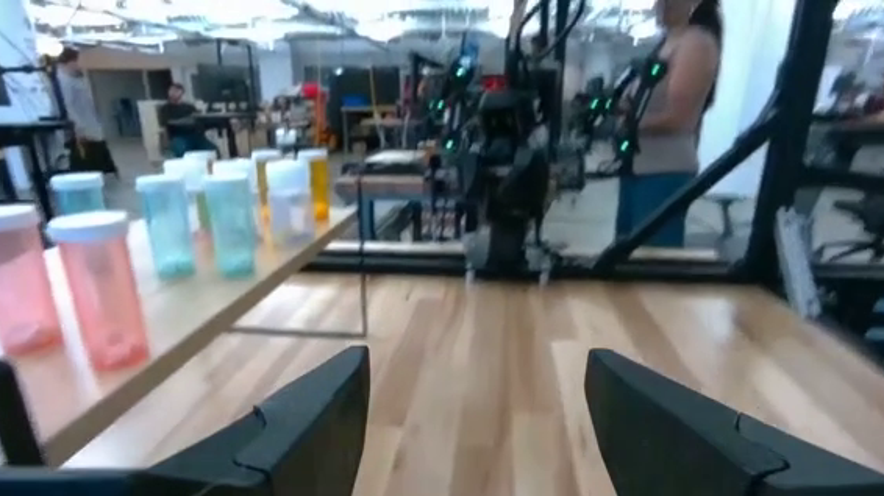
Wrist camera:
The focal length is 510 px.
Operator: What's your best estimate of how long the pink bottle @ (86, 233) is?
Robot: 2.6 in
